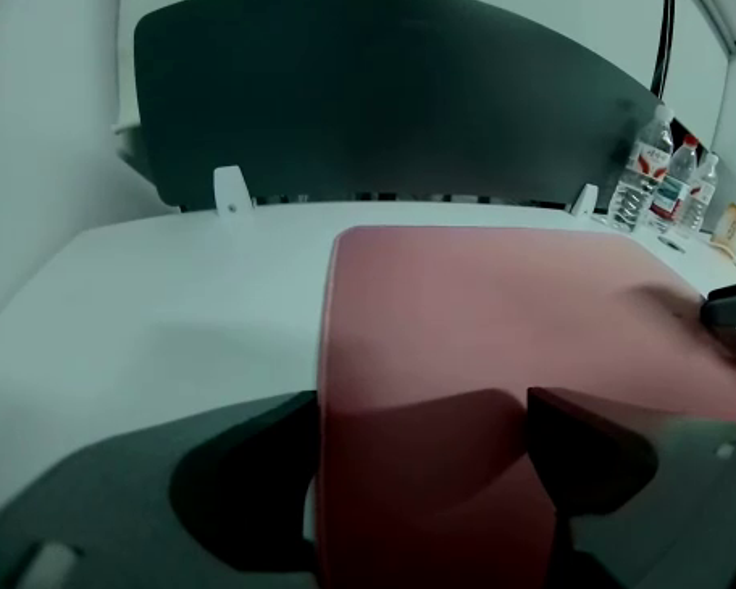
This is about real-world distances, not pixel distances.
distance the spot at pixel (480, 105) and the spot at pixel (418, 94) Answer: 7.6 cm
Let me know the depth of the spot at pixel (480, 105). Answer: 21.5 cm
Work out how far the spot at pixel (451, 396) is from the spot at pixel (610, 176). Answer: 47.0 cm
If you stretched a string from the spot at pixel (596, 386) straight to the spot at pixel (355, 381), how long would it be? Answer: 13.9 cm
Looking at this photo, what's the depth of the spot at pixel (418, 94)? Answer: 21.3 cm
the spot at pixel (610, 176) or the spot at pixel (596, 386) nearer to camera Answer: The spot at pixel (596, 386)
